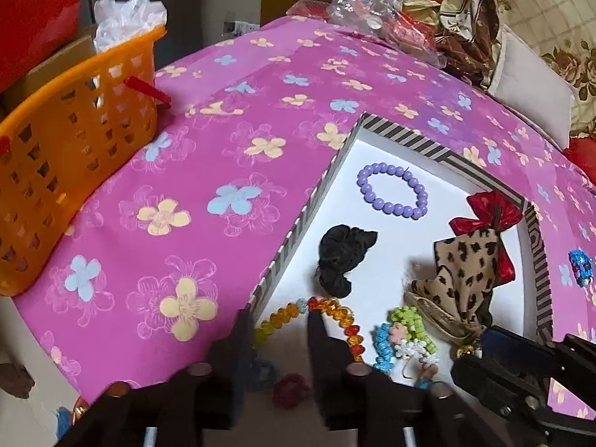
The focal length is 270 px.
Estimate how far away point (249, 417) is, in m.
0.131
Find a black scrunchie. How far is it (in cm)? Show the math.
Position in the image: (343, 245)
Opposite edges: (319, 246), (357, 265)
Size in the image = √((357 - 319)² + (265 - 246)²) = 42 px
True size ≈ 2.8 cm
Distance from the camera = focal length × true size / size in the image = 270 × 2.8 / 42 = 18.0 cm
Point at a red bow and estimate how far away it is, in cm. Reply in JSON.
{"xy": [485, 205], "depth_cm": 21.8}
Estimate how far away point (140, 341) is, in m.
0.149
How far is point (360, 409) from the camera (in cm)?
6.3
